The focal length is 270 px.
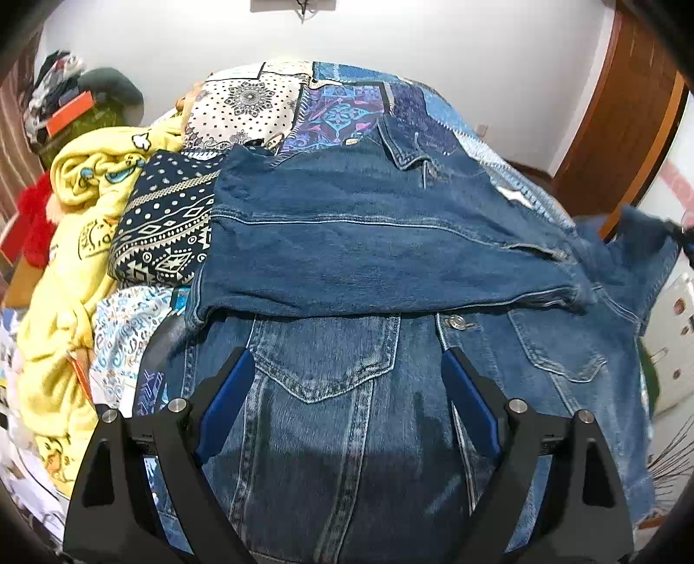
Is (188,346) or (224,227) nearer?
(188,346)

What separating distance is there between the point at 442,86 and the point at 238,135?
4.461 ft

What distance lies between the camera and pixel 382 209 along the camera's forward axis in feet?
0.87

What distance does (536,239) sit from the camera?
294 mm

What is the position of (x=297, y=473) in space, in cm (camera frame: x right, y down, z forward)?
(-2.8, 10.8, 11.8)

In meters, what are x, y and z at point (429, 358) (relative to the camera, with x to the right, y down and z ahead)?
(0.055, 0.053, 0.169)

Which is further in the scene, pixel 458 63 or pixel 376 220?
pixel 458 63

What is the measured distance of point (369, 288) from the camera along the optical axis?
0.690 ft

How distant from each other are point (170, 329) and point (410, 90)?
685mm

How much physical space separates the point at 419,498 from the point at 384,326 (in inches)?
4.78

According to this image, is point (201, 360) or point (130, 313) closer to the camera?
point (201, 360)

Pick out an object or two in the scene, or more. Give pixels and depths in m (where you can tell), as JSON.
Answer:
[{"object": "crumpled yellow cartoon-print garment", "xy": [73, 226]}, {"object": "dark blue denim jacket", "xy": [372, 261], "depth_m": 0.226}]

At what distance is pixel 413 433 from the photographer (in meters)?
0.13

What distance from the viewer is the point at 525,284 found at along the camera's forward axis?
0.21m

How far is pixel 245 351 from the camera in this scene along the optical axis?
0.11m

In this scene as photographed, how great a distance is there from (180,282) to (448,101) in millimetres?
1675

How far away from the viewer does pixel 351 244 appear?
235mm

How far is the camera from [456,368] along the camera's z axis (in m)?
0.10
